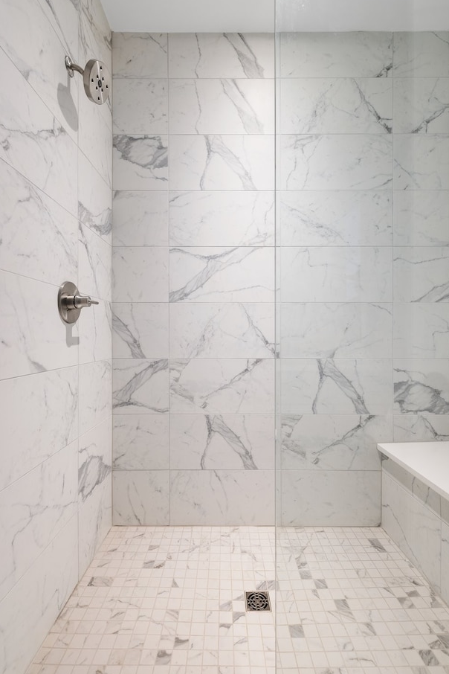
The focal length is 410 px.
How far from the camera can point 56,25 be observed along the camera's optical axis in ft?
4.37

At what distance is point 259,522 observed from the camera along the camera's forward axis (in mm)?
1946

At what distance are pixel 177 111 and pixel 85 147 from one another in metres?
0.59

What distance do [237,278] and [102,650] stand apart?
1.49 meters

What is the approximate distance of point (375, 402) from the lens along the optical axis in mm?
369

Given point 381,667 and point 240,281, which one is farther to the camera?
point 240,281

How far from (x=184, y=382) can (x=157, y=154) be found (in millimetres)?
1106

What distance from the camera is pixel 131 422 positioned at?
1961 mm

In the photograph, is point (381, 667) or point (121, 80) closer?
point (381, 667)

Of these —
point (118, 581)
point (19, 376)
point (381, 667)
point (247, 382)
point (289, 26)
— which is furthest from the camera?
point (247, 382)

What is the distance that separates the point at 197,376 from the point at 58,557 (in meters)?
0.94

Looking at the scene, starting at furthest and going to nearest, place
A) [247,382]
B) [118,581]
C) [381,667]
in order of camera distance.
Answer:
[247,382], [118,581], [381,667]

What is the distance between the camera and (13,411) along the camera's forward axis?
104 cm

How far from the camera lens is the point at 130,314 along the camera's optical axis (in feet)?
6.45

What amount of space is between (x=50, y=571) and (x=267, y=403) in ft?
3.66

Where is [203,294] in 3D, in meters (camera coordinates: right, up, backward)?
(-0.10, 0.20, -1.97)

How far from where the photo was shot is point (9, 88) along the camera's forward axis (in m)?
1.03

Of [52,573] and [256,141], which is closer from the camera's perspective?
[52,573]

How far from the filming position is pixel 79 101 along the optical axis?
5.01ft

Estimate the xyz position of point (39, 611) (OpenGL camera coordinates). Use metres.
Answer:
(-0.54, -0.80, -1.17)

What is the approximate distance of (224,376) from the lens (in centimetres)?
196

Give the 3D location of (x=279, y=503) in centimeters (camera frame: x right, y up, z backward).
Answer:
(9, -29, -70)

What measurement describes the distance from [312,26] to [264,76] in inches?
68.7
